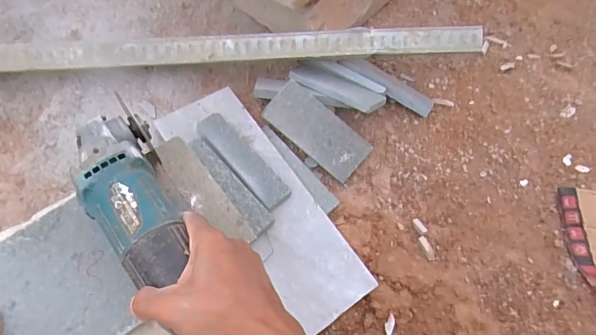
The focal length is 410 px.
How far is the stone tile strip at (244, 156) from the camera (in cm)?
52.8
